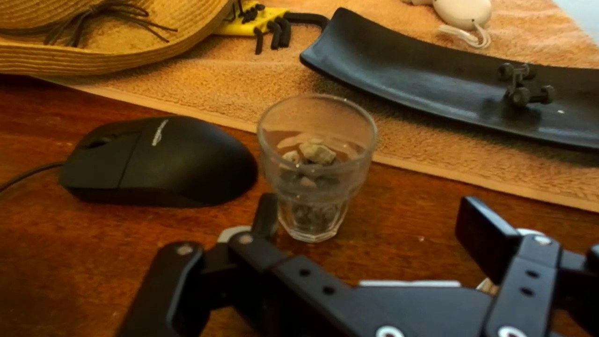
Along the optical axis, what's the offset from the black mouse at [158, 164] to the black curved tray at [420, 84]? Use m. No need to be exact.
Measured from the camera, the black curved tray at [420, 84] sits behind the black mouse at [158, 164] by 0.09 metres.
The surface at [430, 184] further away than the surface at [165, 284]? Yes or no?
yes
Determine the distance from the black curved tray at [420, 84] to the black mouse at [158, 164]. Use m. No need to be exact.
A string stretched from the black curved tray at [420, 84] to the black mouse at [158, 164] would measure 0.20 metres.
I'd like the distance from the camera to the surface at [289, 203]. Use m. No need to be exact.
The surface at [289, 203] appears at a camera distance of 0.16 metres.
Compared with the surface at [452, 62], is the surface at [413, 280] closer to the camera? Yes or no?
yes
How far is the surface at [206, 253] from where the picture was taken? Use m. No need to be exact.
Seen from the camera, the surface at [206, 253] lies at a depth of 0.12 metres.
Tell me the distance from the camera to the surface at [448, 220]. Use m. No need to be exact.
The surface at [448, 220] has a depth from the camera of 0.19 metres.
